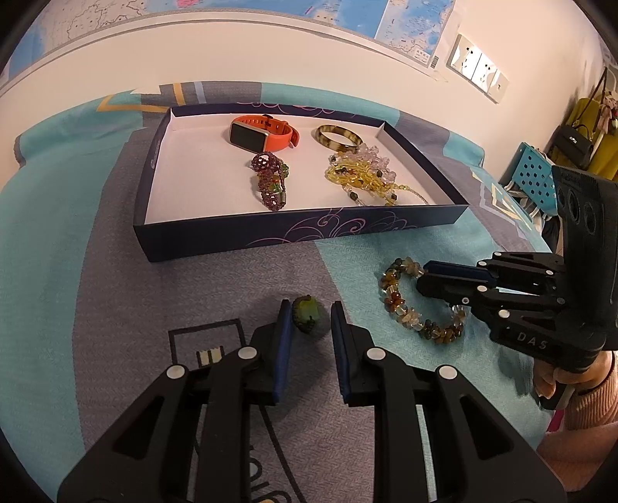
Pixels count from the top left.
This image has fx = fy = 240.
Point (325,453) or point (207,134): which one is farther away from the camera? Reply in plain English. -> Point (207,134), by depth.
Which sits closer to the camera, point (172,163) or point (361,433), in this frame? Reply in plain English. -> Point (361,433), I think.
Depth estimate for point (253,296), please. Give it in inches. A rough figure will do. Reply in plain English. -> Maybe 5 in.
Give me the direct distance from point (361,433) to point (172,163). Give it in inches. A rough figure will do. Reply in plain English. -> Around 10 in.
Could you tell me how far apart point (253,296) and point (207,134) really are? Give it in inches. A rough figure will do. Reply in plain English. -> Estimated: 8 in.
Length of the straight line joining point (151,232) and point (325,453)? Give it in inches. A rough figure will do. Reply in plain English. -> Estimated: 6 in.
